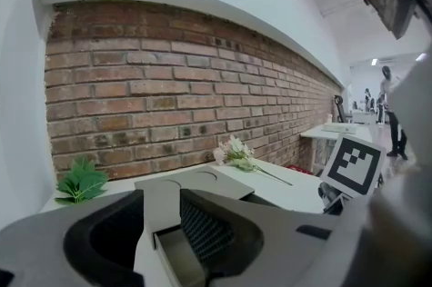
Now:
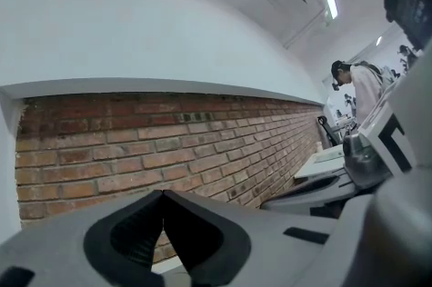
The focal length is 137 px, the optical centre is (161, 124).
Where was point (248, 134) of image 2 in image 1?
[270, 77]
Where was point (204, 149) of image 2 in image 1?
[229, 75]
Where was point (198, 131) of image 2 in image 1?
[227, 57]
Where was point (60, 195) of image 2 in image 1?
[92, 95]
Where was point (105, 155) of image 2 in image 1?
[138, 60]
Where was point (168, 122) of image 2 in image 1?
[200, 41]
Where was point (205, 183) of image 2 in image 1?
[226, 106]
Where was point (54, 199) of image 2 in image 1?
[85, 98]
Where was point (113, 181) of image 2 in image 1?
[145, 84]
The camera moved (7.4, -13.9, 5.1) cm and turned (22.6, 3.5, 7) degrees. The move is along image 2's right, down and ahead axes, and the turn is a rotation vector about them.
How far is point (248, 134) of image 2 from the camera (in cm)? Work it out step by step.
Same point in image 1: (270, 77)
Lens distortion: too large to triangulate
Depth by eye ~ 78.2 cm
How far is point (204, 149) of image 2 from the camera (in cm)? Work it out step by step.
Same point in image 1: (229, 75)
Lens distortion: too large to triangulate
Depth by eye ~ 62.7 cm
